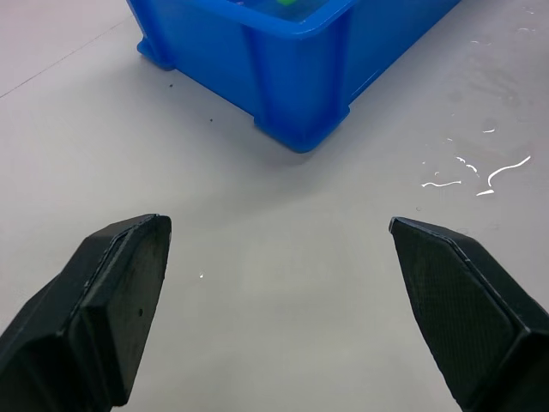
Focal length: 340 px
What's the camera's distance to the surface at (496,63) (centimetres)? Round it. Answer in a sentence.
Its depth is about 24 centimeters.
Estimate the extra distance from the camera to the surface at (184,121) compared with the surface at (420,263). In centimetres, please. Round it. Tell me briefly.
16 centimeters, approximately.
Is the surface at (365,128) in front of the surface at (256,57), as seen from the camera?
No.
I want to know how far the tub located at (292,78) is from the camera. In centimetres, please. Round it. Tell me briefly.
17 centimeters, roughly.
